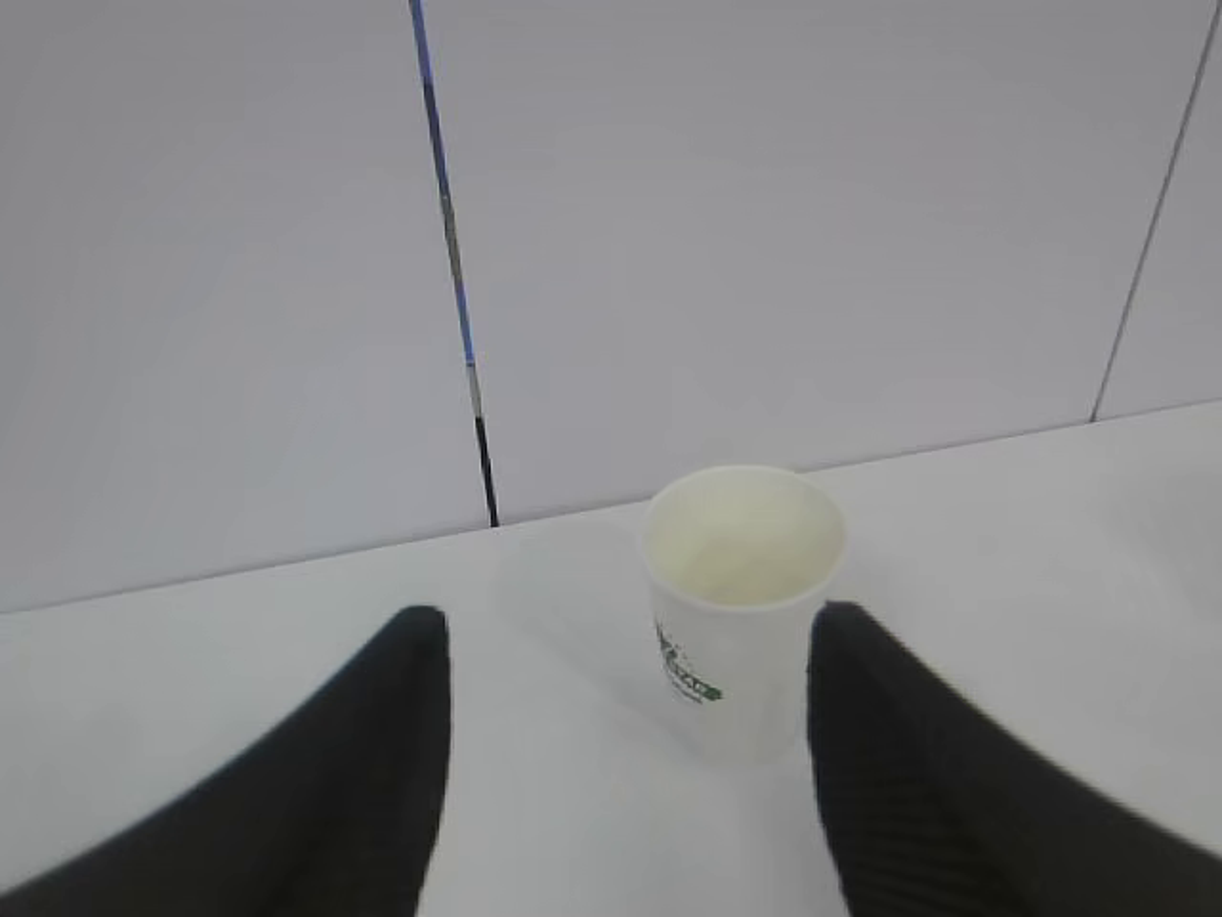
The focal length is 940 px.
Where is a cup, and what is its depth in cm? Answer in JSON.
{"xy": [747, 612], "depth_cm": 34.8}
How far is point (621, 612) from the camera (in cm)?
50.6
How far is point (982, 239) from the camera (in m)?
0.53
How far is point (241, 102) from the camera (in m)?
0.40
